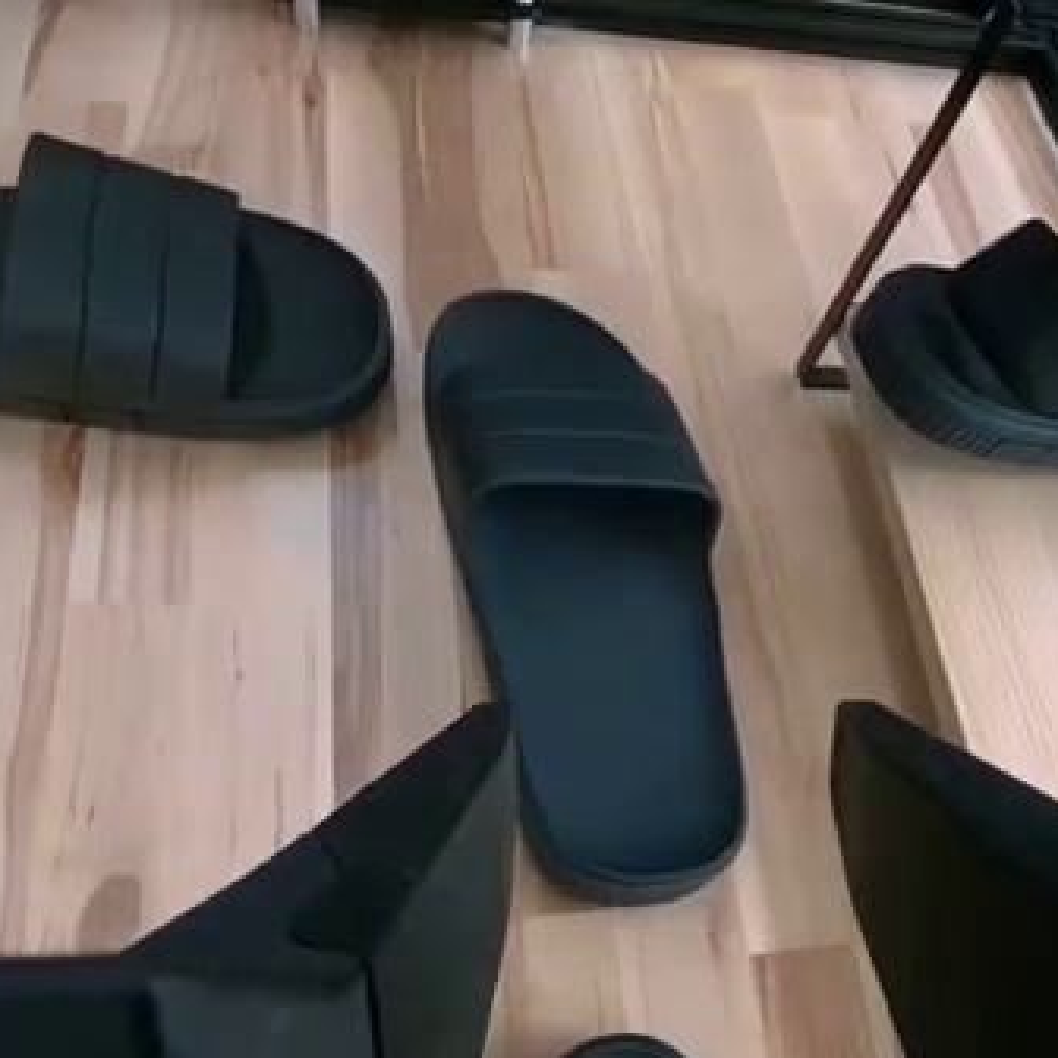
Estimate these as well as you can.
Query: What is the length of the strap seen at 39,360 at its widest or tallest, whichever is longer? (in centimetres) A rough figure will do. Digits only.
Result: 9
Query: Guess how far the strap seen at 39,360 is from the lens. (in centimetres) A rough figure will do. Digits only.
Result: 34
